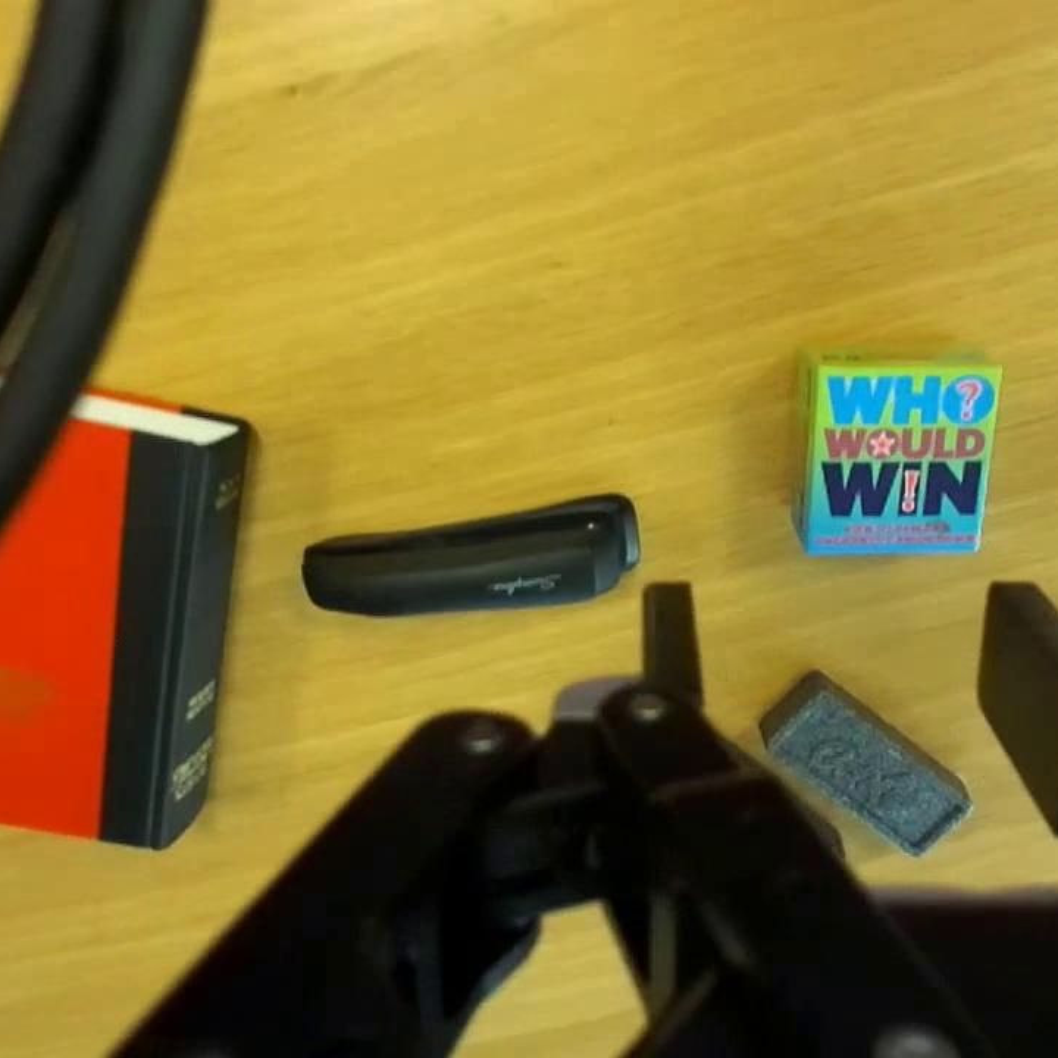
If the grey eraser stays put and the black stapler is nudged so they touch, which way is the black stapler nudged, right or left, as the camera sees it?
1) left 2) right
2)
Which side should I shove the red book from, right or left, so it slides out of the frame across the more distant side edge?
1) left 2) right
1)
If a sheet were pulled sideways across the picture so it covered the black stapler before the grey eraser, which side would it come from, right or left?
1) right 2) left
2)
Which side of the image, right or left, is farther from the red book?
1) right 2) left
1)
